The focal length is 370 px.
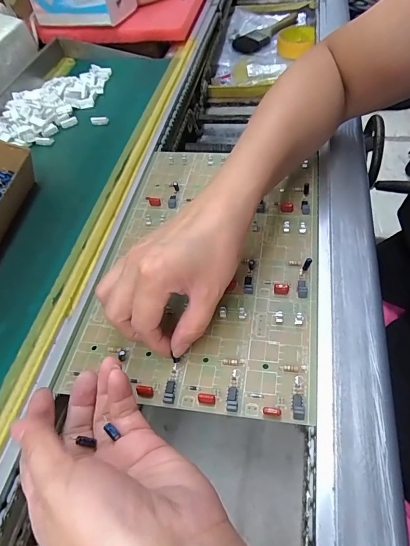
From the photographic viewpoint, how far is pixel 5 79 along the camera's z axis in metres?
0.53

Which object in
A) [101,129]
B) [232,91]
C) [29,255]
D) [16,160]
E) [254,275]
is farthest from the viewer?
[232,91]

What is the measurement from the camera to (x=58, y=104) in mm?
485

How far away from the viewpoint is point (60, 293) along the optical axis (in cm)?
32.0

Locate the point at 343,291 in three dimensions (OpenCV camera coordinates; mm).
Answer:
(110, 14, 286)

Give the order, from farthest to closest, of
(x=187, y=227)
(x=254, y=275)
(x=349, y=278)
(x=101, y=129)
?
(x=101, y=129)
(x=254, y=275)
(x=349, y=278)
(x=187, y=227)

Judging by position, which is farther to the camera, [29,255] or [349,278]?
[29,255]

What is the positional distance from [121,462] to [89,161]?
34.9 cm

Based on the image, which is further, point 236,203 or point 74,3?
point 74,3

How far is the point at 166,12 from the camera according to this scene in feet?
1.96

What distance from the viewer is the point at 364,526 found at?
195mm

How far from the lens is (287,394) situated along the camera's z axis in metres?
0.26

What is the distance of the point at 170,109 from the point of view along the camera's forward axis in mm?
493

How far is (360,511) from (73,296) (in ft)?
0.84

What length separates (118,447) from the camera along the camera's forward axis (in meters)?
0.22

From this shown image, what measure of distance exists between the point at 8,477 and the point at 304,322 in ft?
0.74

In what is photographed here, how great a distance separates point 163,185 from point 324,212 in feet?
0.57

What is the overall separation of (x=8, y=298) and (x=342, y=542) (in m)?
0.30

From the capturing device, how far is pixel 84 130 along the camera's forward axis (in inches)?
18.64

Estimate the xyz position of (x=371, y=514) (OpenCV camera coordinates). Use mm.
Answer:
(91, 132, 198)

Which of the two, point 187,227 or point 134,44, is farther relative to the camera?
point 134,44

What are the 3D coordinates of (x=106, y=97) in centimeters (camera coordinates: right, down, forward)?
(-13.3, -24.1, 52.0)

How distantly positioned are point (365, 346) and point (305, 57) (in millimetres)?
266
